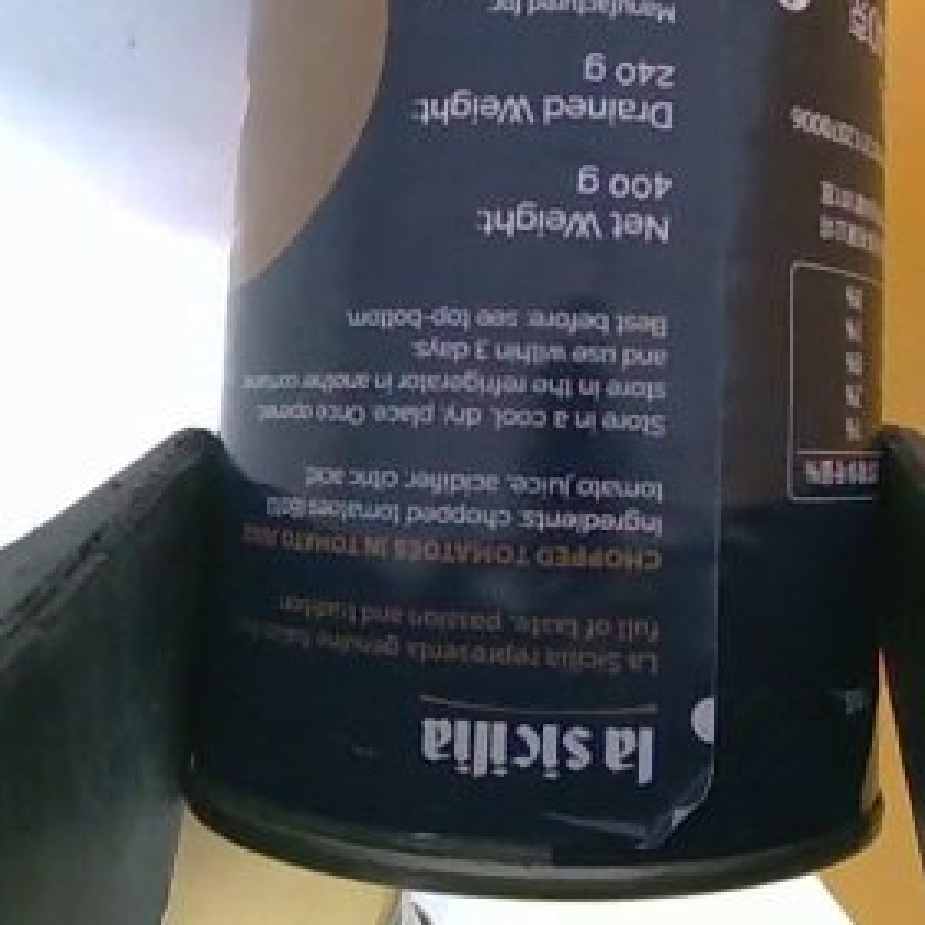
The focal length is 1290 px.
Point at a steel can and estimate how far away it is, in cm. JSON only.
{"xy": [544, 627], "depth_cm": 10.7}
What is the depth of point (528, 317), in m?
0.112
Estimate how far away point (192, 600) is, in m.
0.127
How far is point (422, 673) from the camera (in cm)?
10.8
